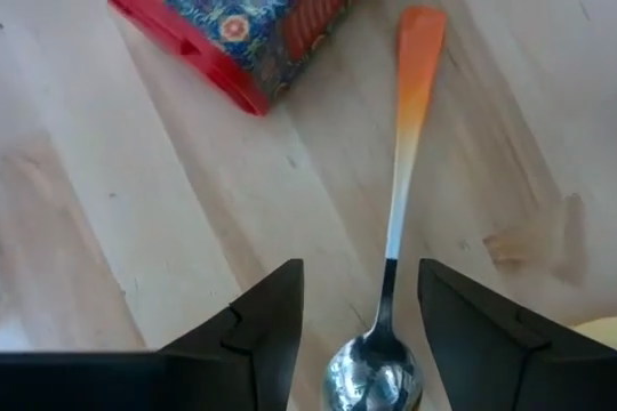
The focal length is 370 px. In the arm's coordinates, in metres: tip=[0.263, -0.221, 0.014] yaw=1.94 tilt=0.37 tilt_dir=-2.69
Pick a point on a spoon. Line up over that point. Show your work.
Spoon: pixel (395, 228)
Spot straight below the gripper: (359, 261)
Gap right in the image ≈ 0.013 m
Gap up in the image ≈ 0.012 m
Image right, in the arm's axes = (cos(yaw), sin(yaw)) = (cos(1.94), sin(1.94)) = (-0.361, 0.933)
Image up, in the arm's axes = (-sin(yaw), cos(yaw)) = (-0.933, -0.361)
Move = gap right * image right + gap up * image up = 0.013 * (-0.361, 0.933) + 0.012 * (-0.933, -0.361) = (-0.016, 0.008) m
Target = tip + move = (0.263, -0.221) + (-0.016, 0.008) = (0.247, -0.213) m
Distance to move = sqrt((-0.016)^2 + 0.008^2) = 0.018 m
Lined up before the move (within 0.02 m)? 0.018 < 0.02, so yes
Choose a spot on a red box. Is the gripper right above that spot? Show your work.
Red box: pixel (251, 41)
Spot straight below the gripper: (359, 261)
Gap right in the image ≈ -0.030 m
Gap up in the image ≈ 0.063 m
Image right, in the arm's axes = (cos(yaw), sin(yaw)) = (cos(1.94), sin(1.94)) = (-0.361, 0.933)
Image up, in the arm's axes = (-sin(yaw), cos(yaw)) = (-0.933, -0.361)
Move = gap right * image right + gap up * image up = -0.030 * (-0.361, 0.933) + 0.063 * (-0.933, -0.361) = (-0.048, -0.051) m
Target = tip + move = (0.263, -0.221) + (-0.048, -0.051) = (0.215, -0.272) m
Distance to move = sqrt((-0.048)^2 + (-0.051)^2) = 0.070 m
Lined up (within 0.02 m)? 0.070 >= 0.02, so no
